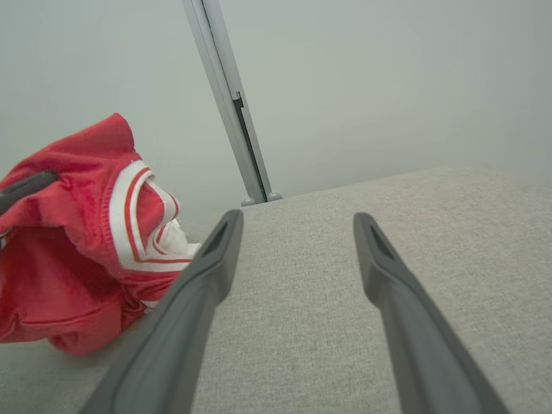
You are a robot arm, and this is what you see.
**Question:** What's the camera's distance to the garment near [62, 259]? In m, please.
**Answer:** 0.212 metres from the camera.

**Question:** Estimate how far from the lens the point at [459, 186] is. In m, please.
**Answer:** Close to 0.338 metres.

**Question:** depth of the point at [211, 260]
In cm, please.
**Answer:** I'd say 8.4 centimetres.

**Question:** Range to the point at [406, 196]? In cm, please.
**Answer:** 34.4 centimetres from the camera.

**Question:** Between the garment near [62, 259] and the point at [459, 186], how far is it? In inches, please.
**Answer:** It comes to 16.3 inches.

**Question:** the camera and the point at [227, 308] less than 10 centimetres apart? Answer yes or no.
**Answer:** No

